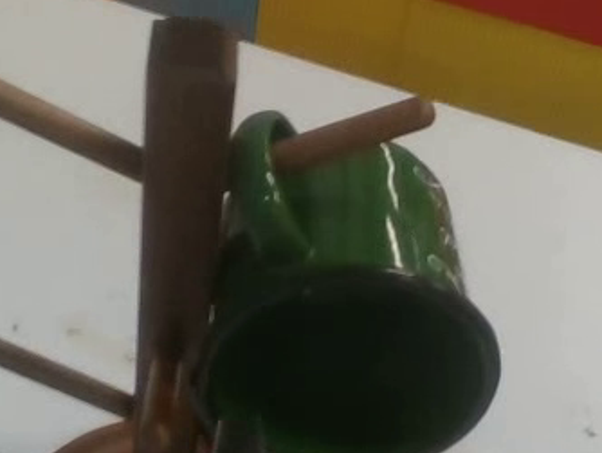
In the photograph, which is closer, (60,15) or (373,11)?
(60,15)

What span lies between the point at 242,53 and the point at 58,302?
0.820 ft

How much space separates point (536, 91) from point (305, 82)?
1.193 ft

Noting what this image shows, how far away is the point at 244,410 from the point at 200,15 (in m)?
0.801

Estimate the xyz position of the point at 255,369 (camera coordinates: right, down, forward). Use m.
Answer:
(-0.015, 0.046, 0.351)

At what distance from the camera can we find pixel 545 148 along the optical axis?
2.428ft

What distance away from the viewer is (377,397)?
354 millimetres

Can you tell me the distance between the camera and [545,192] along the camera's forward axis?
0.710 meters

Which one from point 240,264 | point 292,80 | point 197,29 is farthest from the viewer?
point 292,80

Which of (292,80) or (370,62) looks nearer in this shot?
(292,80)

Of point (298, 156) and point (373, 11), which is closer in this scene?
point (298, 156)

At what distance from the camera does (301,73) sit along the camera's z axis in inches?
29.87

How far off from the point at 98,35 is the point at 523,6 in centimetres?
41.4

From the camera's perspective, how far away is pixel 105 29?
2.500 ft

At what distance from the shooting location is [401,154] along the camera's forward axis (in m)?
0.349

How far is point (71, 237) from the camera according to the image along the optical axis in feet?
2.073

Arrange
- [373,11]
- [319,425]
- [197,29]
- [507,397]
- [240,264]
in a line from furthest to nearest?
[373,11] > [507,397] > [319,425] > [240,264] > [197,29]

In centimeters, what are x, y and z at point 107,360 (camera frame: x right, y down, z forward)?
(-10.3, 7.1, 57.8)

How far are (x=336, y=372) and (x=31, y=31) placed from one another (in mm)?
471

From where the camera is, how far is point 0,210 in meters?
0.640

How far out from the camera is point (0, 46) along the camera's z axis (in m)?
0.737

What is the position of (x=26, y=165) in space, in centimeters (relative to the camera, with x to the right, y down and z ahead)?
(-16.7, -3.7, 66.6)

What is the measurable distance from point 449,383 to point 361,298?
0.170 ft
